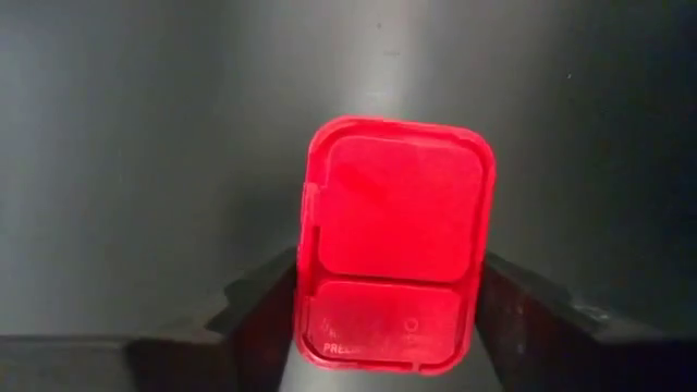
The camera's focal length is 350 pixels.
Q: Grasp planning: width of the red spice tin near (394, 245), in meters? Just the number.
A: 0.047
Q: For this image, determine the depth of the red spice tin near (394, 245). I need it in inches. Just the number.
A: 3.5
